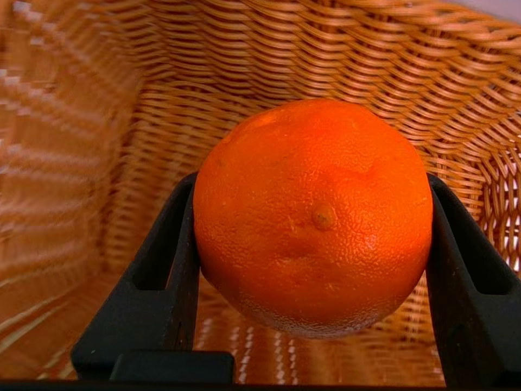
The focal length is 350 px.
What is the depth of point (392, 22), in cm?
15.2
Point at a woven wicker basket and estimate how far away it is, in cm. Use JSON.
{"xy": [101, 88], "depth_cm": 18.3}
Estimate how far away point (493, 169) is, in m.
0.22
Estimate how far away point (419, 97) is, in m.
0.19
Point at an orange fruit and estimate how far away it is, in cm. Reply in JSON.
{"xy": [313, 200], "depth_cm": 8.0}
